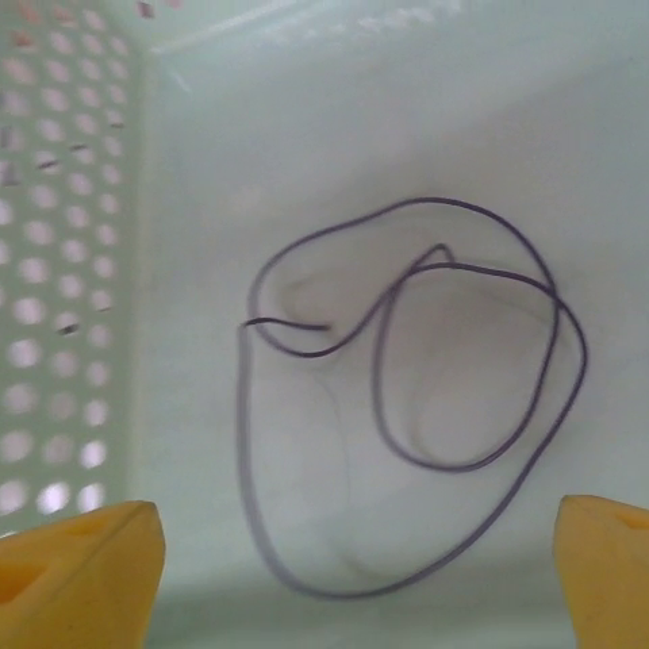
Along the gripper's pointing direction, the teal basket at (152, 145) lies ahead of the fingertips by 19.5cm.
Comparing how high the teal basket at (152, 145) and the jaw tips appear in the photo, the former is higher.
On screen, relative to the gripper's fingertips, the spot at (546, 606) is lower.
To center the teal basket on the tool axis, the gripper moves 9.4cm to the left and 3.9cm up.
